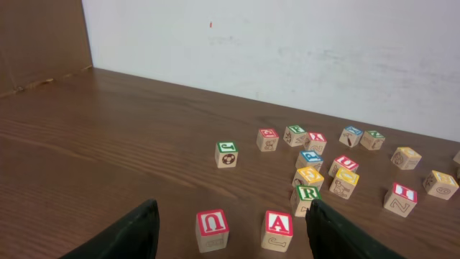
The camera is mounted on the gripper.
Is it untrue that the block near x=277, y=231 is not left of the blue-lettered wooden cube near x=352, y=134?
yes
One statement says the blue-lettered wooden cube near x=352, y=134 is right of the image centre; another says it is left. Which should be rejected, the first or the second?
the second
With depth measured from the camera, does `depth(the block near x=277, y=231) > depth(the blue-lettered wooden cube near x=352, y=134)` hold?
no
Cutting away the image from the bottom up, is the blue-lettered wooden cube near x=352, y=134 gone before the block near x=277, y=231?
no
